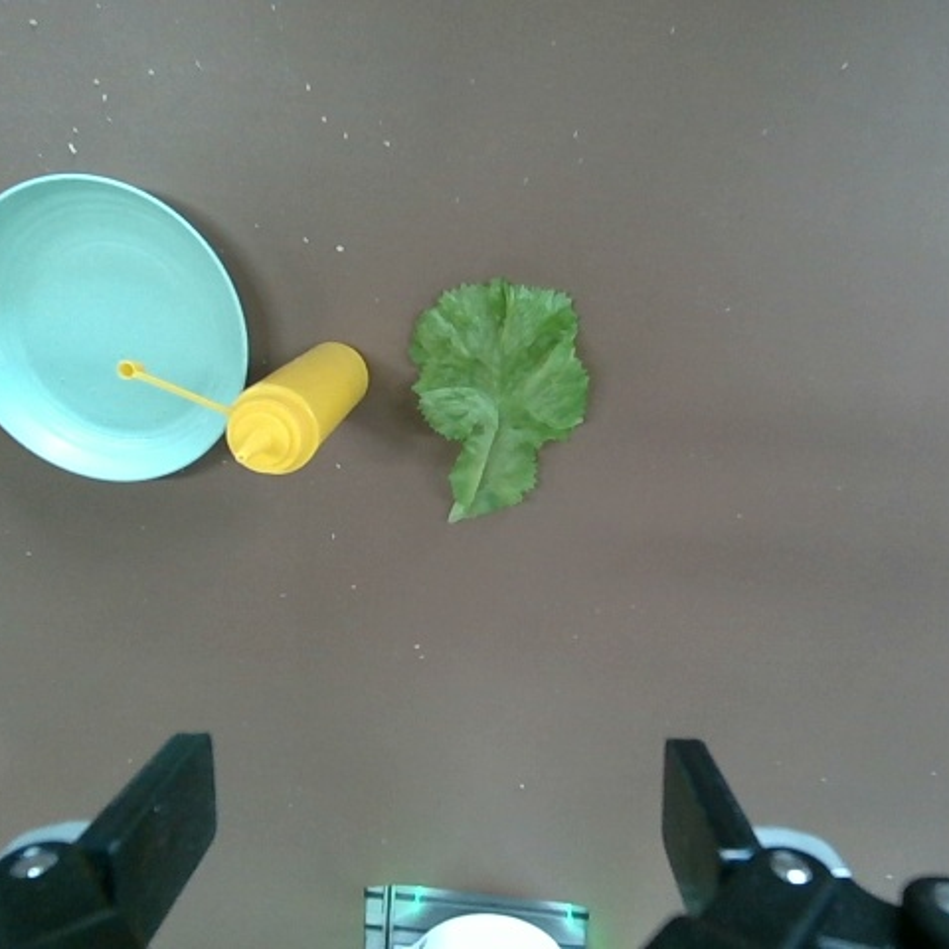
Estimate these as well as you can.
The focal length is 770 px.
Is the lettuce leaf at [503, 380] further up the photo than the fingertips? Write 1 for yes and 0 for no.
1
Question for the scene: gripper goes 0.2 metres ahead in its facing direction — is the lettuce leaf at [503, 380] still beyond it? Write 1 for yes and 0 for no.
1
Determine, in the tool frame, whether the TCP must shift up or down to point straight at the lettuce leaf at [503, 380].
up
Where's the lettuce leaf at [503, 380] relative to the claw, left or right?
right
